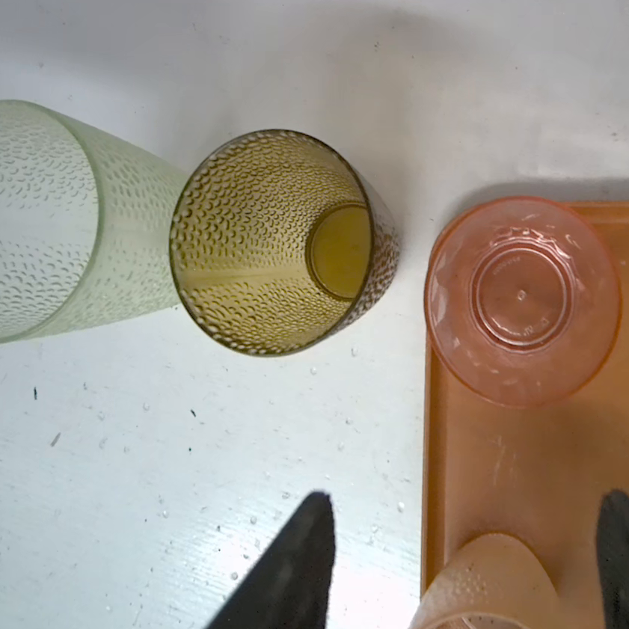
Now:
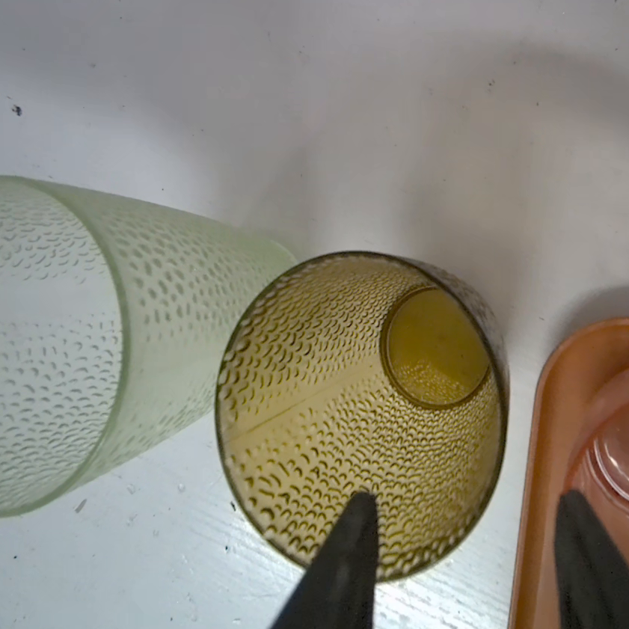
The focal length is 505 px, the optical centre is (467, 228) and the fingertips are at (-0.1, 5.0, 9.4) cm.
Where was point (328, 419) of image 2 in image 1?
[262, 294]
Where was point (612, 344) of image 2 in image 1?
[480, 225]
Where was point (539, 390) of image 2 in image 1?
[429, 269]
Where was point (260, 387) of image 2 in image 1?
[204, 252]
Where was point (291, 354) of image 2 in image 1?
[227, 237]
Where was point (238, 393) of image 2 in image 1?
[186, 248]
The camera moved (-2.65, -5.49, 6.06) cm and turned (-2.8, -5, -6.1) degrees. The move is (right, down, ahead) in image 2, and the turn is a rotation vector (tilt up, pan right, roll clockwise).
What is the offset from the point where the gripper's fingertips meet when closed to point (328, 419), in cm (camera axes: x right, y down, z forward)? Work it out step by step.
Same point in image 1: (262, 294)
Lens distortion: small
Without the rotation = (262, 294) rotated by (2.8, 5, 6.1) degrees = (308, 248)
Shift in y = 248 - 419 = -171 px
Pixels from centre = 248 - 228 = 20 px
Depth = (focal length · move down - pixels from centre · move ahead) / shift = (505 · (-5.49) - 20 · 6.06) / (-171) = (-2772.45 - 121.2) / (-171) = -2893.65 / (-171) = 16.9 cm
Right of the camera ≈ -4.7 cm
Down from the camera ≈ 6.0 cm
Offset = (right, down, depth) - fingertips = (-4.7, 6.0, 16.9) - (-0.1, 5.0, 9.4) = (-4.6, 1.0, 7.5) cm
Between the fingers? no
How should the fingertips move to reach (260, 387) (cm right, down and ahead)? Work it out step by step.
Same point in image 1: (204, 252)
Lens distortion: small
Without the rotation = (204, 252) rotated by (2.8, 5, 6.1) degrees = (258, 202)
Shift in y = 202 - 387 = -185 px
Pixels from centre = 202 - 228 = -26 px
Depth = (focal length · move down - pixels from centre · move ahead) / shift = (505 · (-5.49) - (-26) · 6.06) / (-185) = (-2772.45 - (-157.56)) / (-185) = -2614.89 / (-185) = 14.1 cm
Right of the camera ≈ -5.8 cm
Down from the camera ≈ 4.2 cm
Offset = (right, down, depth) - fingertips = (-5.8, 4.2, 14.1) - (-0.1, 5.0, 9.4) = (-5.7, -0.8, 4.7) cm
Between the fingers? no
